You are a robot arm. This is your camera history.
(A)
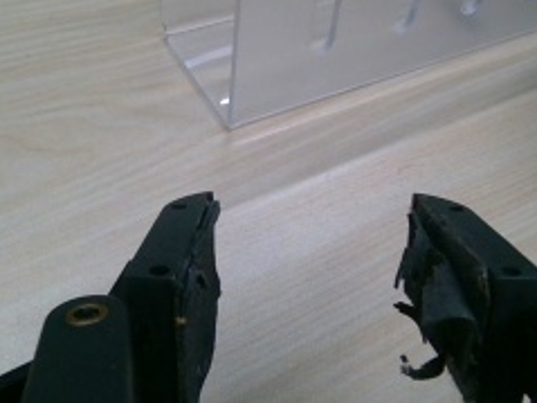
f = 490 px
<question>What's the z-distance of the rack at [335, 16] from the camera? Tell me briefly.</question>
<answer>I'd say 0.176 metres.</answer>
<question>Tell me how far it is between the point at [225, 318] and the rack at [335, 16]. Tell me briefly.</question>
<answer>About 0.112 metres, straight-line.</answer>
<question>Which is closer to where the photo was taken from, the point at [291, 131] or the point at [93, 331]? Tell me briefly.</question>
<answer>I'd say the point at [93, 331].</answer>
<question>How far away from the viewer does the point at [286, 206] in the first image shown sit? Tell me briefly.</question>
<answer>0.178 metres or so.</answer>
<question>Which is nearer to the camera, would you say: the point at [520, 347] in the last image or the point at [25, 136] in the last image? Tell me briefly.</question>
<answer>That would be the point at [520, 347] in the last image.</answer>
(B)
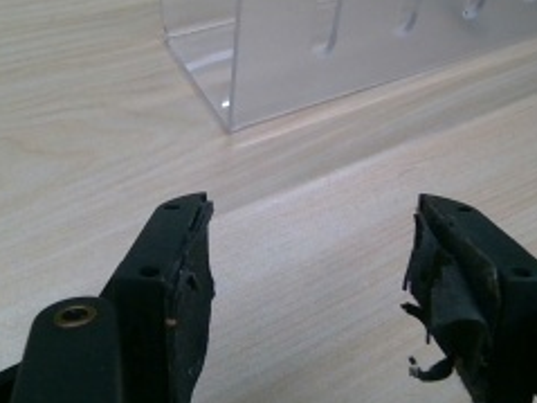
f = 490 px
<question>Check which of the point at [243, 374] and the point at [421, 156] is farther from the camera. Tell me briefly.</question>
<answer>The point at [421, 156] is further away.</answer>
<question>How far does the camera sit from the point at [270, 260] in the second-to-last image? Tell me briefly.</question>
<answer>Around 0.164 metres.</answer>
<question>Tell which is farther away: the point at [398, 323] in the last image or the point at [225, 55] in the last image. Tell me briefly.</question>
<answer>The point at [225, 55] in the last image sits farther back.</answer>
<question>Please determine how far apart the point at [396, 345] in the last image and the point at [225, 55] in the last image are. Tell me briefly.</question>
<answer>They're about 0.144 metres apart.</answer>
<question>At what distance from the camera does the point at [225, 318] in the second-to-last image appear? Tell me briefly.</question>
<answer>Roughly 0.151 metres.</answer>
